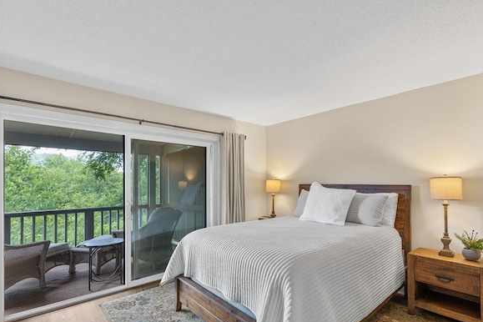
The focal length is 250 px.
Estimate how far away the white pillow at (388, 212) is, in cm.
287.6
